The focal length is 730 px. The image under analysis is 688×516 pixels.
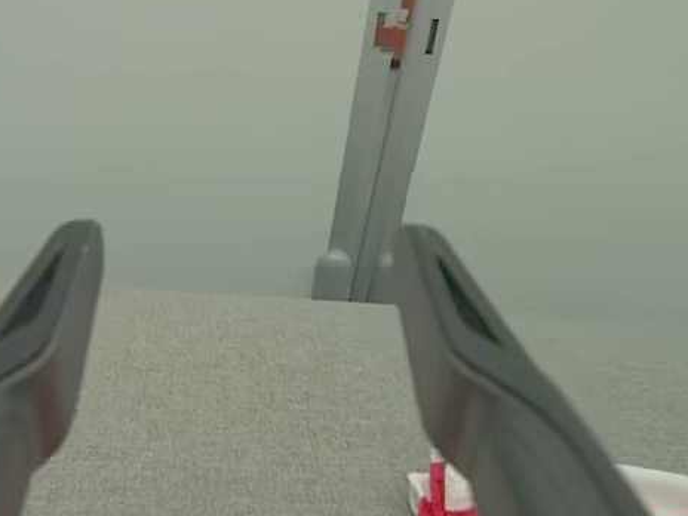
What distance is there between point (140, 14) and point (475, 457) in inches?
25.38

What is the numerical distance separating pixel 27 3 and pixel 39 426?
2.115ft

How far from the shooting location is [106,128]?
68.5cm

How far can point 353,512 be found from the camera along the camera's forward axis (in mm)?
306

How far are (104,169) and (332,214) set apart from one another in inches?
9.69

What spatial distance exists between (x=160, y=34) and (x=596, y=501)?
0.659m

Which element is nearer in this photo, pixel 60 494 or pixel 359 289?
pixel 60 494

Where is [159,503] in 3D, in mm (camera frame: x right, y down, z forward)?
(-73, 98, 287)

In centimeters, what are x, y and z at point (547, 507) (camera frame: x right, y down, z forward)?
(1.8, 2.2, 7.0)

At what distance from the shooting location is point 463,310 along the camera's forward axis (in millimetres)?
93

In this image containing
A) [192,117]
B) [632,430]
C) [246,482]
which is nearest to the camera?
[246,482]

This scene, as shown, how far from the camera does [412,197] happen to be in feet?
2.608

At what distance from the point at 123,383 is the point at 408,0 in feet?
1.646

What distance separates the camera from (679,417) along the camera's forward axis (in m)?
0.412

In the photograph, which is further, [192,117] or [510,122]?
[510,122]

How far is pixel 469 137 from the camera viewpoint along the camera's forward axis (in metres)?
0.772

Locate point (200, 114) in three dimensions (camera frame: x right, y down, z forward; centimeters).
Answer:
(-14.0, -14.2, 70.0)

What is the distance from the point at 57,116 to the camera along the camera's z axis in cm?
66.8

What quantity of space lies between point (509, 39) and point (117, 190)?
0.417m

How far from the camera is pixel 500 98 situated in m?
0.759

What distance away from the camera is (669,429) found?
400mm

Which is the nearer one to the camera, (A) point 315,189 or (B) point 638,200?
(A) point 315,189

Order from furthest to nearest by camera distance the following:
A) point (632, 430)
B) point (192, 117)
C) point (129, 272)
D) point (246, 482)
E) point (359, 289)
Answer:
point (359, 289)
point (129, 272)
point (192, 117)
point (632, 430)
point (246, 482)
